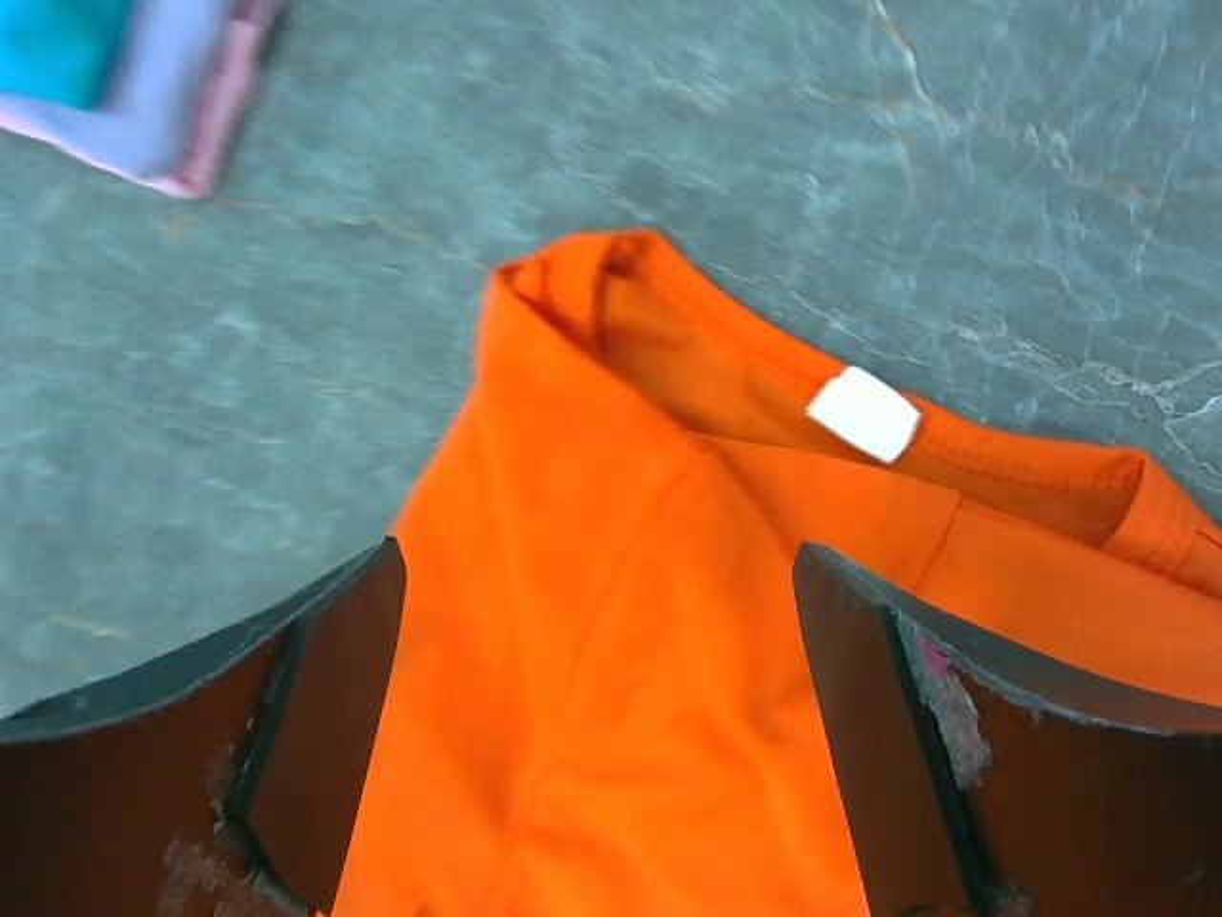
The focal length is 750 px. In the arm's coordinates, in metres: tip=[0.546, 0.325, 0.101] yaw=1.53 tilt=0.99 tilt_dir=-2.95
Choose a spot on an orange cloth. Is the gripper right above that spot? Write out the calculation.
Orange cloth: at (600, 740)
Spot straight below the gripper: (675, 551)
Gap right in the picture: about -0.025 m
Gap up in the picture: about -0.056 m
Picture right, in the arm's axes = (cos(yaw), sin(yaw)) = (cos(1.53), sin(1.53)) = (0.041, 0.999)
Picture up, in the arm's axes = (-sin(yaw), cos(yaw)) = (-0.999, 0.041)
Move = gap right * picture right + gap up * picture up = -0.025 * (0.041, 0.999) + (-0.056) * (-0.999, 0.041) = (0.055, -0.027) m
Target = tip + move = (0.546, 0.325) + (0.055, -0.027) = (0.601, 0.298) m
Length of the move = sqrt(0.055^2 + (-0.027)^2) = 0.061 m
Lined up (within 0.02 m)? 0.061 >= 0.02, so no
